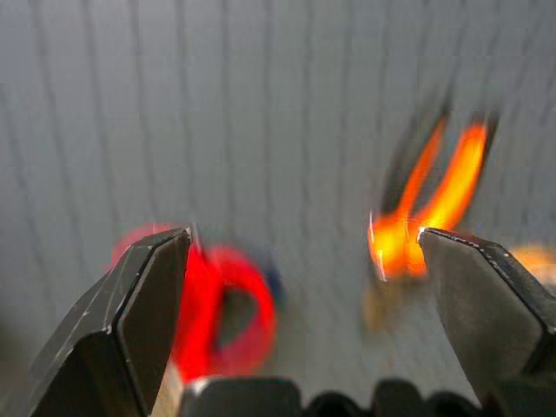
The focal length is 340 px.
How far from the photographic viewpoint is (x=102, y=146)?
0.203 metres

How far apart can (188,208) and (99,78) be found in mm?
89

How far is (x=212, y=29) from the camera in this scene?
7.53 inches

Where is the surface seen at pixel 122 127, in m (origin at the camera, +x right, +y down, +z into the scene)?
(-0.091, -0.049, 0.201)

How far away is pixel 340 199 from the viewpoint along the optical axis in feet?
0.751

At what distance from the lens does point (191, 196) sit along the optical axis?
0.217 metres

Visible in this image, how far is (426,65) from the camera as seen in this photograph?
21.1 centimetres

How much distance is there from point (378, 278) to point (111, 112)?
207mm

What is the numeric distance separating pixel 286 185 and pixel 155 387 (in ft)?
0.524

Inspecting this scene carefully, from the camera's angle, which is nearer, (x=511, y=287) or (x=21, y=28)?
(x=511, y=287)

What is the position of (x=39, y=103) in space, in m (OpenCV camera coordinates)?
(-0.135, -0.060, 0.193)

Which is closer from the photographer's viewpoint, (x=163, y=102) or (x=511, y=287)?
(x=511, y=287)

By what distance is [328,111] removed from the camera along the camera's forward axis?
21.2cm

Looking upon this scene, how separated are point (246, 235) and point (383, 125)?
0.373 feet

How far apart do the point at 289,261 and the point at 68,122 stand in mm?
161

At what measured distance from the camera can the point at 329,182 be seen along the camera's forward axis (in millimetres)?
225

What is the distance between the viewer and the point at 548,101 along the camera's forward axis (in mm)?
226

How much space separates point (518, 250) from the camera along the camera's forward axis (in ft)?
0.838

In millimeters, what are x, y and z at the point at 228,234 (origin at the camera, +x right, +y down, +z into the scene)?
(-32, 16, 226)

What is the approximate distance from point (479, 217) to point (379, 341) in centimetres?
12.0
